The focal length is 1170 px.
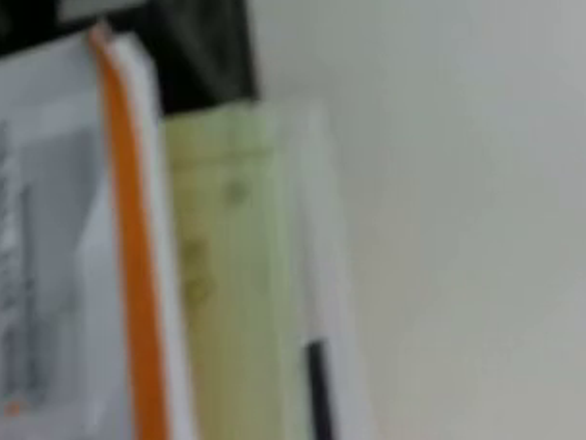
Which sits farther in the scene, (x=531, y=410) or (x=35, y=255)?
(x=531, y=410)

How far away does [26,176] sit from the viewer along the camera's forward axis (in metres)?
0.292

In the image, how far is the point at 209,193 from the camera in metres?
0.291

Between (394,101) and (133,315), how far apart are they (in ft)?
0.515

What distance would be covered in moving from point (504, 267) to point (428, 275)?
0.073 feet

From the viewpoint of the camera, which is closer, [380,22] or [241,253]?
[241,253]

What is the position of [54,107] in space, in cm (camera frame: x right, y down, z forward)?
(-6.1, -2.9, 30.1)

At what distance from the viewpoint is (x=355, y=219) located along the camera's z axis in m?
0.369

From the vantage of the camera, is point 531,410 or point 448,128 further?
point 448,128

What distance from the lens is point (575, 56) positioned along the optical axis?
376mm

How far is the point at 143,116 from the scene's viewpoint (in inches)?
11.04

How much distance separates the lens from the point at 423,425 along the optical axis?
1.089ft

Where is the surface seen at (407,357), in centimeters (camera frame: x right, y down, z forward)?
(3.4, 4.0, 34.3)

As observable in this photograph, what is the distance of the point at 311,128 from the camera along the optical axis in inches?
13.16

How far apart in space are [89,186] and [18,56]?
0.050m

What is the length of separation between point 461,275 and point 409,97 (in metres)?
0.068

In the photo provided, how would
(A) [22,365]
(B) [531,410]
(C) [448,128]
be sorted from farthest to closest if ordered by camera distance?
1. (C) [448,128]
2. (B) [531,410]
3. (A) [22,365]

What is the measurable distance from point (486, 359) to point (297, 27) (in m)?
0.143

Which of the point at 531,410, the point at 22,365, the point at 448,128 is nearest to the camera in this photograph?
the point at 22,365

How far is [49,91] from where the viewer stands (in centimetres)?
30.4

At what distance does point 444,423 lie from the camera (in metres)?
0.330

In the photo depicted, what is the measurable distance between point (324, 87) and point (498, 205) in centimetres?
7.6

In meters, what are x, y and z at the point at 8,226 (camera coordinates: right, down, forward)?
(-0.070, 0.002, 0.286)
